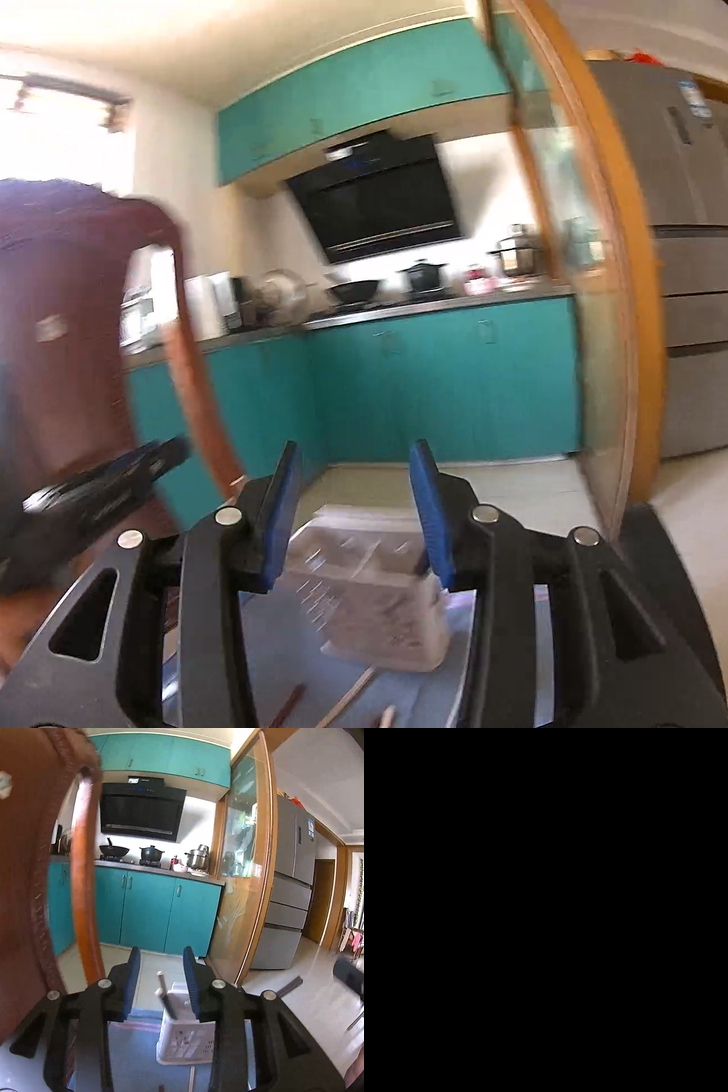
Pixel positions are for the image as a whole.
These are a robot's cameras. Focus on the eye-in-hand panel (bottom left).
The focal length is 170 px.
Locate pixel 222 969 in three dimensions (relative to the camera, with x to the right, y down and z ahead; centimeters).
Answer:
(32.4, 46.2, 126.1)

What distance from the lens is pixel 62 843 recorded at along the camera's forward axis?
110.5cm

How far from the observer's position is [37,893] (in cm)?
13.4

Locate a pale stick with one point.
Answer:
(191, 1078)

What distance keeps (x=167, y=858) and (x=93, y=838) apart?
167.9 cm

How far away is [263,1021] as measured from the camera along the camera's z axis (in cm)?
6.0

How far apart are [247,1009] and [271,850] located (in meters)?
1.03

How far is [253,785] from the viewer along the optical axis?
40.48 inches

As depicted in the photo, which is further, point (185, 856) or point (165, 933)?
point (185, 856)

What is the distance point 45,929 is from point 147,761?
74.26 inches

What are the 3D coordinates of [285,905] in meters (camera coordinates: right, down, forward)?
(1.034, -0.046, 1.486)

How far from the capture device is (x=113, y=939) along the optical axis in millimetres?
1509

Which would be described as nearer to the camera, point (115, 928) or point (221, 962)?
point (221, 962)

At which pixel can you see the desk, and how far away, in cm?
(134, 1050), 24.9 cm

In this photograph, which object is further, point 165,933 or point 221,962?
point 165,933

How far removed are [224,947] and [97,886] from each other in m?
1.21

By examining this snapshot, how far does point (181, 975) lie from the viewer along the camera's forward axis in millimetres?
1341

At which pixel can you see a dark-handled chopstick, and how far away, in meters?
[167, 1007], 0.180 meters

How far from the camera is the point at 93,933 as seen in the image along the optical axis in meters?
0.26

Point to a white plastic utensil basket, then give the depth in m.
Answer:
[186, 1039], 0.220 m

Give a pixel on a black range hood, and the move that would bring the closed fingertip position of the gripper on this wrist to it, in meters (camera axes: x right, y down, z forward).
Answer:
[141, 809], offset (-0.377, -1.085, 1.410)

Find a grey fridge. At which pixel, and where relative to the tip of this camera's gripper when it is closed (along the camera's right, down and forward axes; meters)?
(288, 874), offset (1.073, -0.377, 1.299)

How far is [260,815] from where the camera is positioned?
962mm
